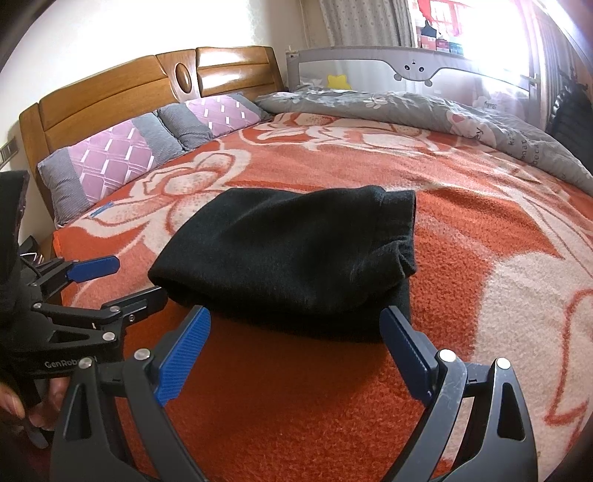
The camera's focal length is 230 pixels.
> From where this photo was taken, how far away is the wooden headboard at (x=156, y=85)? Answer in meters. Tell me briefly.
The z-distance from the camera to the wooden headboard at (x=156, y=85) is 0.762 meters.
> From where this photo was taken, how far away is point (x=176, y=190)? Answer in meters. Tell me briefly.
The z-distance from the camera to point (x=176, y=190) is 0.501 meters.
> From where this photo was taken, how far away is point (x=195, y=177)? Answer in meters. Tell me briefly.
The z-distance from the camera to point (x=195, y=177) is 0.556 meters.
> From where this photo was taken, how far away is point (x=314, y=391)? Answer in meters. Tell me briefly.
The z-distance from the camera to point (x=314, y=391) is 0.139 meters.
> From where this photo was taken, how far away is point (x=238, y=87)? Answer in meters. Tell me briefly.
The z-distance from the camera to point (x=238, y=87) is 1.189 meters.
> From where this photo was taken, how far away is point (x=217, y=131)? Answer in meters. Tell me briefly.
The z-distance from the camera to point (x=217, y=131) is 0.930 meters.
